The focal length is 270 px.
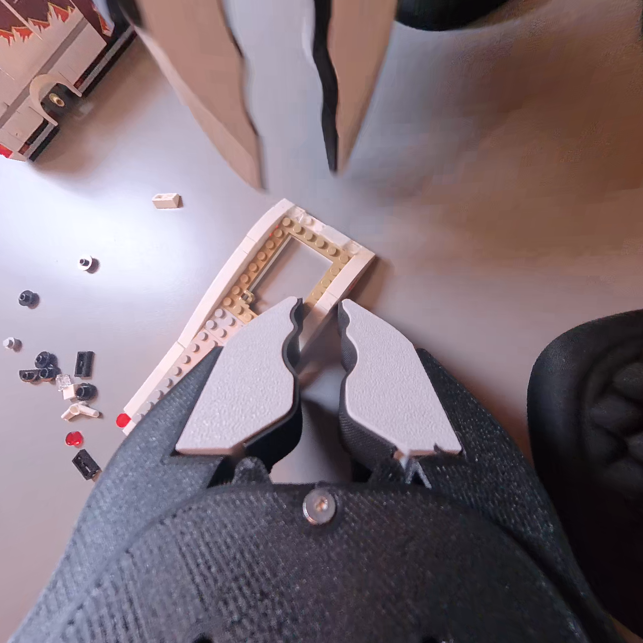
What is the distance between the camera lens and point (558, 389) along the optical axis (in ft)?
0.368

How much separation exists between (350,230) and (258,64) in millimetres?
142

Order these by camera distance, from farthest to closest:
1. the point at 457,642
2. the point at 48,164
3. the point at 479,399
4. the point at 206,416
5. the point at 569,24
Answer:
the point at 48,164 → the point at 569,24 → the point at 479,399 → the point at 206,416 → the point at 457,642

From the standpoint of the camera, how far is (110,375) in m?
0.166

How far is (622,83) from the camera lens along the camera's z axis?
140 mm

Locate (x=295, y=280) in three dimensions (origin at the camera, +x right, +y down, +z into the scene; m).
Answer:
(-0.015, -0.024, 0.155)

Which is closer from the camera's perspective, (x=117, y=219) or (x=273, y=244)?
(x=273, y=244)

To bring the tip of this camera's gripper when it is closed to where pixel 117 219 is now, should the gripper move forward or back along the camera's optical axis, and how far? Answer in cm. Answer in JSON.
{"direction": "forward", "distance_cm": 4.1}

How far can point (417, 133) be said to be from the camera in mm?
157

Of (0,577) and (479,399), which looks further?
(0,577)

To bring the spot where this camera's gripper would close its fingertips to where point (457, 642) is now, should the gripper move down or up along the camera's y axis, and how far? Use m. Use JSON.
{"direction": "down", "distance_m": 0.052}

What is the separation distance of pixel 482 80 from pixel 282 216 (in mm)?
139

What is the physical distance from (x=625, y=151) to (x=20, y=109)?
371mm

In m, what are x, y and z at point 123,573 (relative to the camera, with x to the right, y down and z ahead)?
(-0.031, 0.039, 0.042)

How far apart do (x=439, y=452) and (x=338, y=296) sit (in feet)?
0.298

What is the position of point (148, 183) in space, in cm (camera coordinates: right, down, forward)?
(-11.9, -9.5, 18.6)

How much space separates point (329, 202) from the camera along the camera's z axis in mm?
160

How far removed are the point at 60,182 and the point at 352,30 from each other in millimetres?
233

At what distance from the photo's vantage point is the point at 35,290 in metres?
0.187

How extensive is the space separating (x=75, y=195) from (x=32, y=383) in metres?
0.134

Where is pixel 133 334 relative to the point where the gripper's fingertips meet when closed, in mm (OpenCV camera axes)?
(-117, 17, 24)

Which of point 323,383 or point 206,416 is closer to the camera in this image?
point 206,416

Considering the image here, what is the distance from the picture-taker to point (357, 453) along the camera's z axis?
0.074 m

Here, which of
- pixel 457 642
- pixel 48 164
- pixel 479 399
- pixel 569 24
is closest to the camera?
pixel 457 642

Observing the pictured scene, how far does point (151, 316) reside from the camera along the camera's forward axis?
6.61 inches

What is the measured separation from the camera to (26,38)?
0.173 m

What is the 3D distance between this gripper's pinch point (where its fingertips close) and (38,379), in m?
0.190
